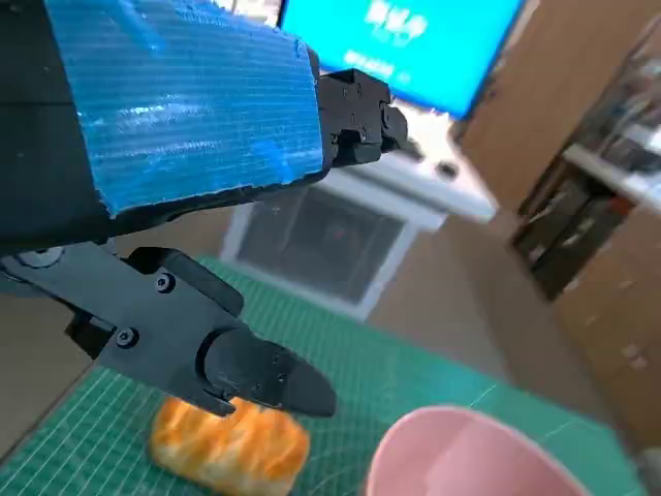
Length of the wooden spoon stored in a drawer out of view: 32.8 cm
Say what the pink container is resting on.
The pink container is on a green mat with grid lines.
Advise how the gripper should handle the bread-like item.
grip it gently to avoid squashing it
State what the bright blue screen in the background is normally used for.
displaying images or video
How far do you reckon the bread at (227, 444) is from the spot at (574, 24)?
2.85 m
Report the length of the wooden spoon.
The wooden spoon is 32.8 cm long.
